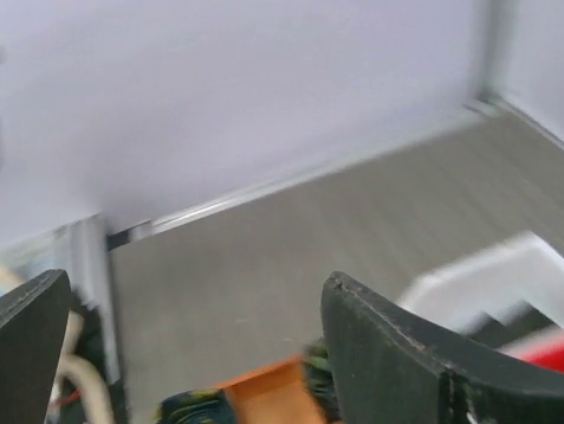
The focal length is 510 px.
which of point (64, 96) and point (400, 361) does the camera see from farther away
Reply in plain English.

That's point (64, 96).

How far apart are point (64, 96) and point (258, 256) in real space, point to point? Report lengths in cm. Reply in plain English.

approx 37.5 centimetres

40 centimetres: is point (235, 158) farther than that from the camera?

yes

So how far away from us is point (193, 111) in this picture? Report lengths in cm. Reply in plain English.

Its depth is about 81.2 centimetres.

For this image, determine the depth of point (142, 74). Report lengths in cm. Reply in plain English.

74.2 centimetres or so.

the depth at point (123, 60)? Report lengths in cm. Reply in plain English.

About 72.0 centimetres from the camera.

